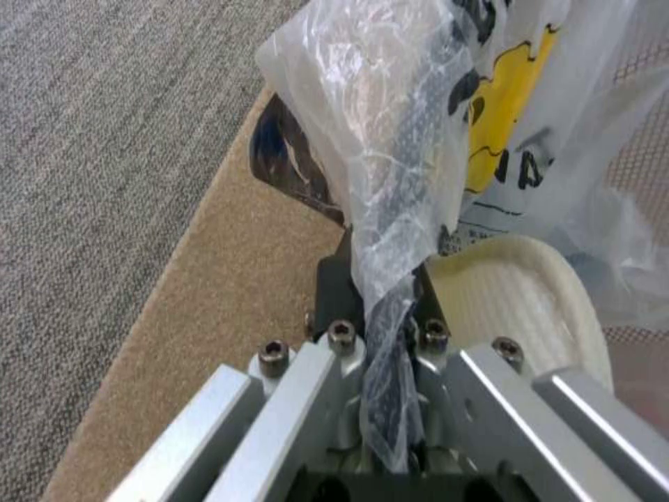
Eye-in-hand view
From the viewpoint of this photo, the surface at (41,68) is 39.2 cm away.
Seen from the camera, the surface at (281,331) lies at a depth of 33.2 cm.
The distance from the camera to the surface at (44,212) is 33.8 cm.
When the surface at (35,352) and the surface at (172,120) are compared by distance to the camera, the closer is the surface at (35,352).
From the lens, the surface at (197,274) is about 33.6 cm away.
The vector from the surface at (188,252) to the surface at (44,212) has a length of 14.9 cm.
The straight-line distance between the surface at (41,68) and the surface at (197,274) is 27.9 cm.
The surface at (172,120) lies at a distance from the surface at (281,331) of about 23.0 cm.
